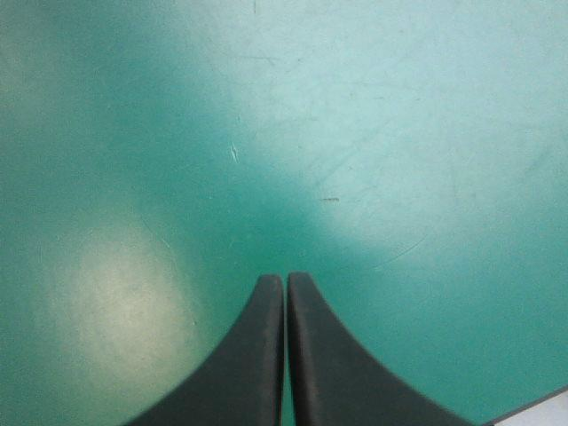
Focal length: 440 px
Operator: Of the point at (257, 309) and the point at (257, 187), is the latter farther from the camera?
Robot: yes
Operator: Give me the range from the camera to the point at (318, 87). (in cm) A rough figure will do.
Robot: The point at (318, 87) appears at a camera distance of 21 centimetres.
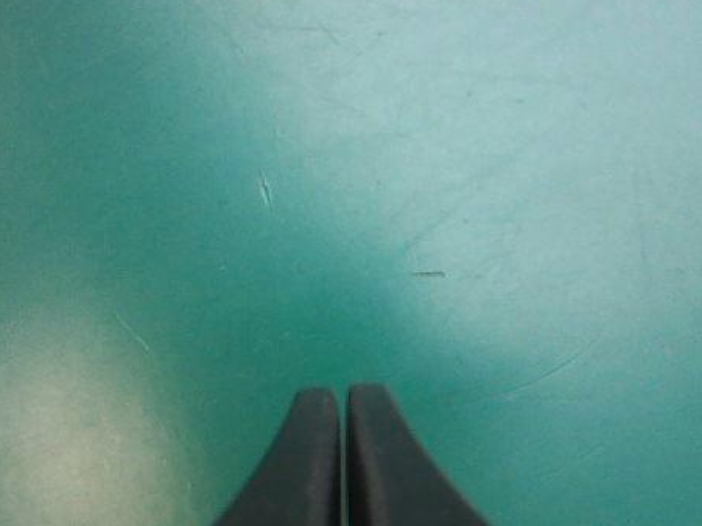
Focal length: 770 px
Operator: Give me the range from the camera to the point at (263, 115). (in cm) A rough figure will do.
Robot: The point at (263, 115) appears at a camera distance of 22 centimetres.
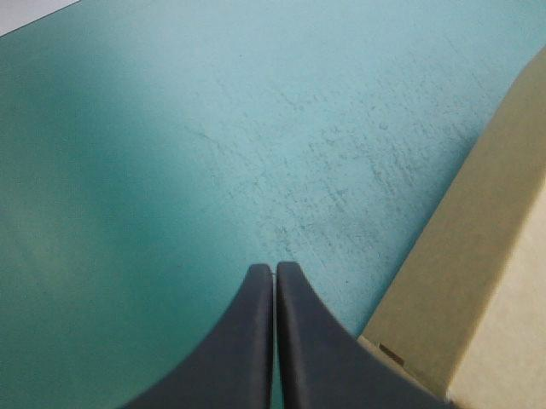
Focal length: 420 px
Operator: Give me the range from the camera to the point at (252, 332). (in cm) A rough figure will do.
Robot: The point at (252, 332) appears at a camera distance of 8 centimetres.
